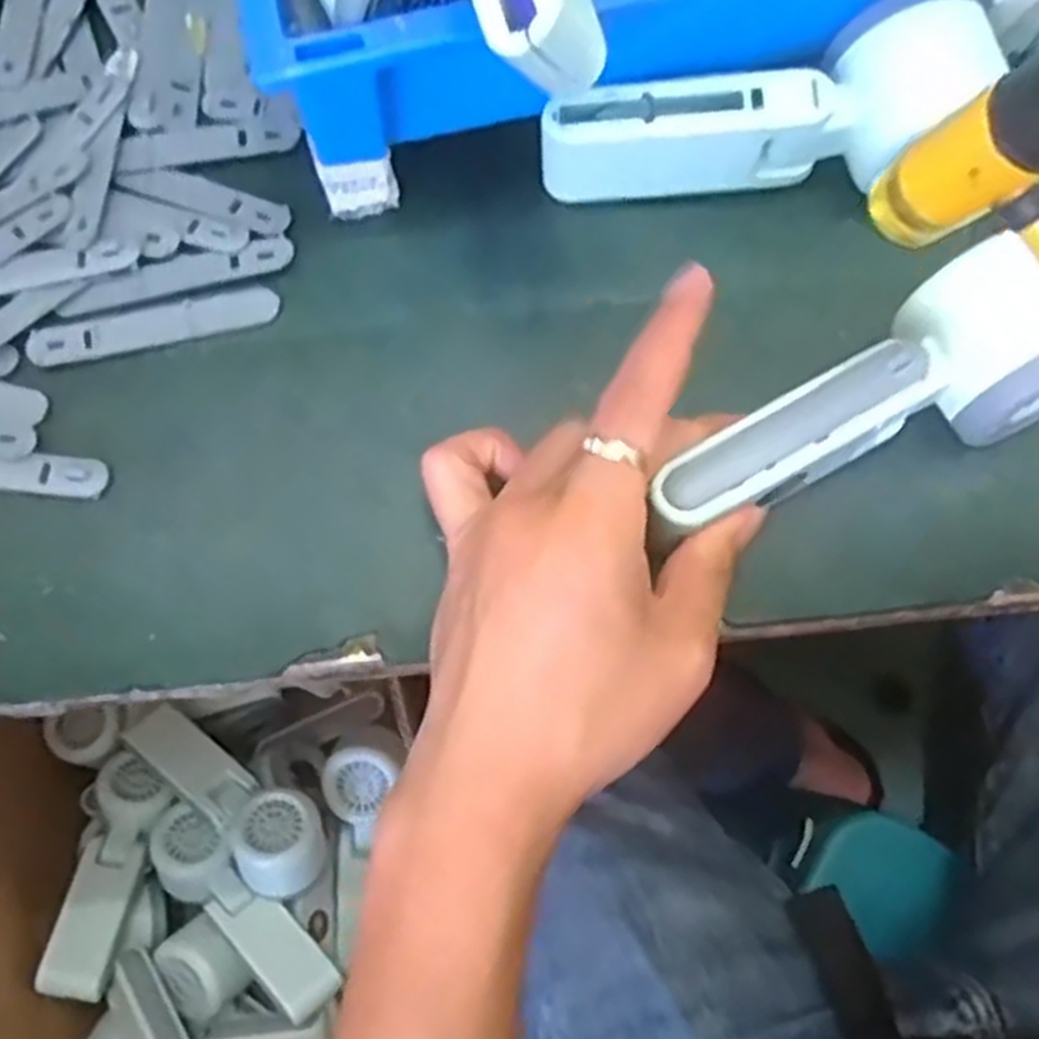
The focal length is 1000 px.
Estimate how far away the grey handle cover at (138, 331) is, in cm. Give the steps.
Edge pixels: (26, 353), (281, 301)
True size: about 10.0 cm
Size in pixels = sqrt((281 - 26)^2 + (353 - 301)^2) = 260 px
Distance = focal length * true size / size in pixels = 1000 * 10.0 / 260 = 38.5 cm
